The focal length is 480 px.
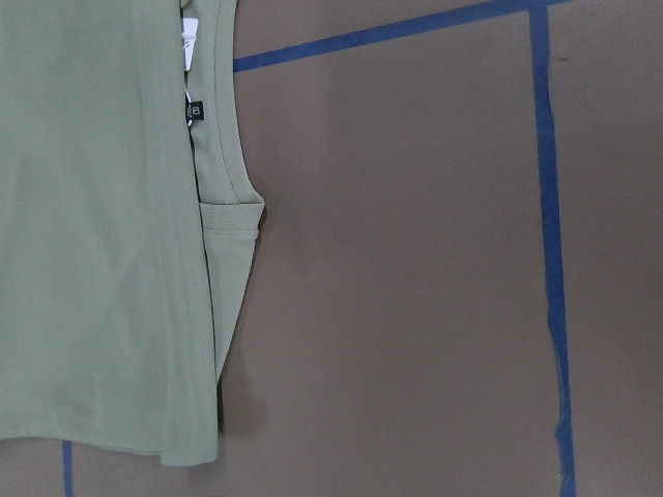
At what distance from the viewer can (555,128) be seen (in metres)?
0.280

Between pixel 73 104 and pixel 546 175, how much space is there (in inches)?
14.61

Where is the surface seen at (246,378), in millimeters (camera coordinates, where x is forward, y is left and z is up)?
(350, 63, -96)

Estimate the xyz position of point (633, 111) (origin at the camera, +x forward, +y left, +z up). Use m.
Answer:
(0.267, -0.168, 0.076)

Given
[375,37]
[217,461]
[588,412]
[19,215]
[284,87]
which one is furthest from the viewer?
[19,215]

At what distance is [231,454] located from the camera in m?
0.355

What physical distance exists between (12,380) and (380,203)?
1.204 feet

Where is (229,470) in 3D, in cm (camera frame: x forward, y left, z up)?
(35.5, 7.7, -16.6)

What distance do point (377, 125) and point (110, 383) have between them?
0.962 feet

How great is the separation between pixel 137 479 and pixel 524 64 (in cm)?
41.2

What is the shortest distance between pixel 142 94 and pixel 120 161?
0.182 feet

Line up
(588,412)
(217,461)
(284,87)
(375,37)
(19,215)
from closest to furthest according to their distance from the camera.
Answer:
(588,412)
(375,37)
(284,87)
(217,461)
(19,215)

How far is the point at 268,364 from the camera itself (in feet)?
1.129

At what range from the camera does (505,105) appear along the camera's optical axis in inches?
11.40

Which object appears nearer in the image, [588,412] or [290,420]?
[588,412]

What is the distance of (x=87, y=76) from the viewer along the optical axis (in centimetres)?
39.5

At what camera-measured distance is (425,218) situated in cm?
30.6

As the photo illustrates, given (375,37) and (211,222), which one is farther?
(211,222)

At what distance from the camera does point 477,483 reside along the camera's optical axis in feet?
0.976

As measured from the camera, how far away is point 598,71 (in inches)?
10.73

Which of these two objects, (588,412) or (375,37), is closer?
(588,412)

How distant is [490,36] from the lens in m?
0.292

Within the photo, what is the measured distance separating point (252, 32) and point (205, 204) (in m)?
0.129
